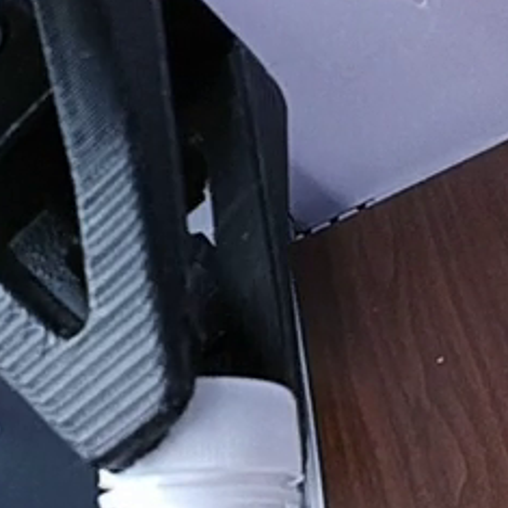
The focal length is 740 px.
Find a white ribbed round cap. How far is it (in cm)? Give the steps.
Pixel: (238, 424)
Opposite edges: (209, 379), (209, 472)
Span in pixels = 472 - 379 = 93 px
Physical span: about 1.1 cm
Depth = focal length * physical span / span in pixels = 740 * 1.1 / 93 = 8.8 cm
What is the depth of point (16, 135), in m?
0.113
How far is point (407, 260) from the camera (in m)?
0.588
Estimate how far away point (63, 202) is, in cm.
12.2
